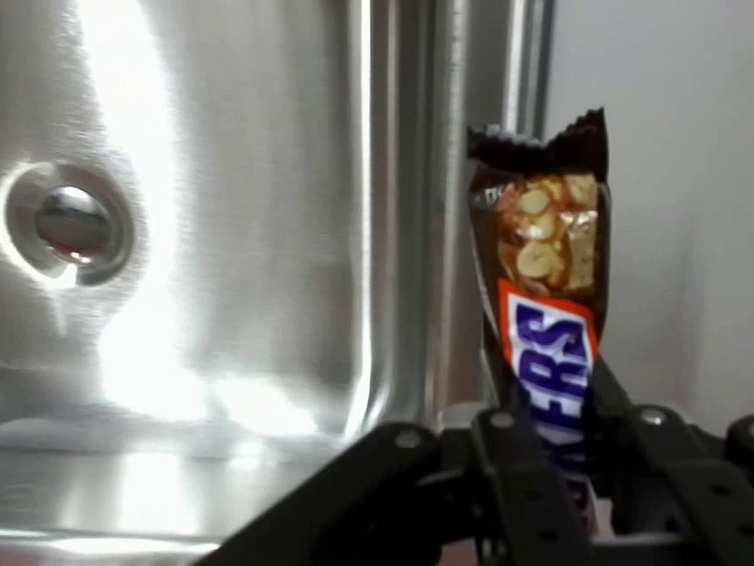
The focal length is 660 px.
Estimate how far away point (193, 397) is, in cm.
38.0
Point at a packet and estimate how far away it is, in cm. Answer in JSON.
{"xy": [541, 200], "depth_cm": 14.0}
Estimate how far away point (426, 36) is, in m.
0.28
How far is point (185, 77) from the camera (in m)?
0.33
